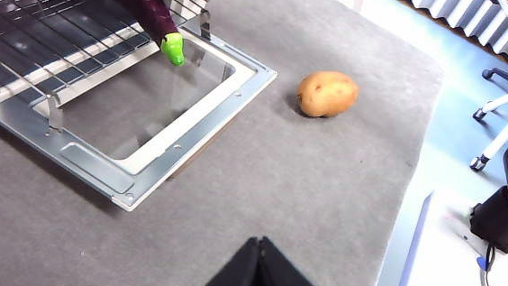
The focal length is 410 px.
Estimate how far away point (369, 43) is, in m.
0.79
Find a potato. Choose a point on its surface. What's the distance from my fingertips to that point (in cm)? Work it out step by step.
Where the fingertips would meet: pixel (261, 266), depth ~ 12.3 cm
Potato: pixel (327, 94), depth ~ 55.2 cm
Forward = object depth - fingertip depth = 55.2 - 12.3 = 42.9 cm
Right of the fingertips ~ 9.3 cm
Down from the fingertips ~ -13.0 cm
Distance = sqrt(forward**2 + right**2 + down**2) = sqrt(42.9**2 + 9.3**2 + (-13.0)**2) = 45.8 cm
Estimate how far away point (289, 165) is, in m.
0.51
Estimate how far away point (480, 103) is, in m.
2.46
